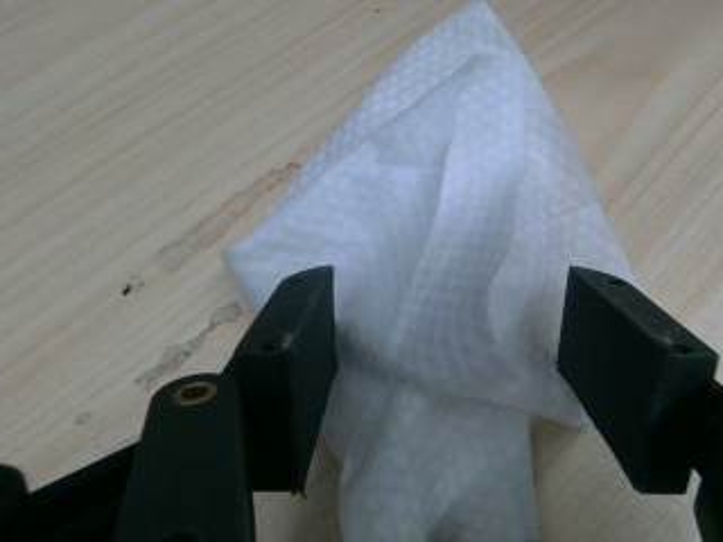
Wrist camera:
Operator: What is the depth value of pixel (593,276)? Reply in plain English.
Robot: I'd say 0.081m.
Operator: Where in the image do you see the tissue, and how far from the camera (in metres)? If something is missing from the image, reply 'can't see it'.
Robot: (459,226), 0.090m
